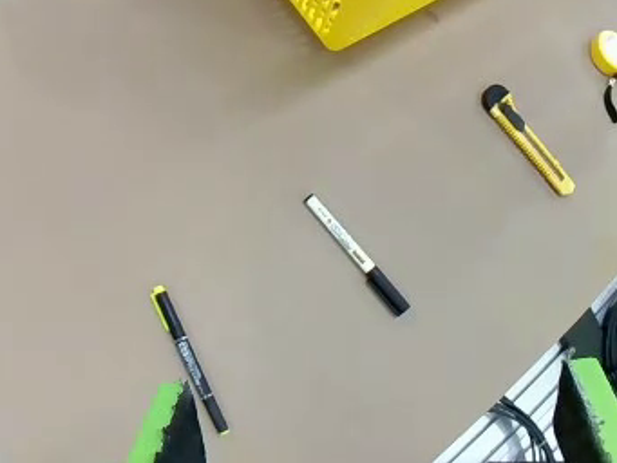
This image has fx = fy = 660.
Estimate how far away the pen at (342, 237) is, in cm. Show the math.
Physical span: about 13.5 cm
Edge pixels: (310, 196), (403, 312)
Span in the image = sqrt((403 - 310)^2 + (312 - 196)^2) = 149 px
Depth = focal length * physical span / span in the image = 660 * 13.5 / 149 = 59.8 cm
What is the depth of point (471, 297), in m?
0.618
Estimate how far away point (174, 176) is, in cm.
57.0
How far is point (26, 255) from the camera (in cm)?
51.0
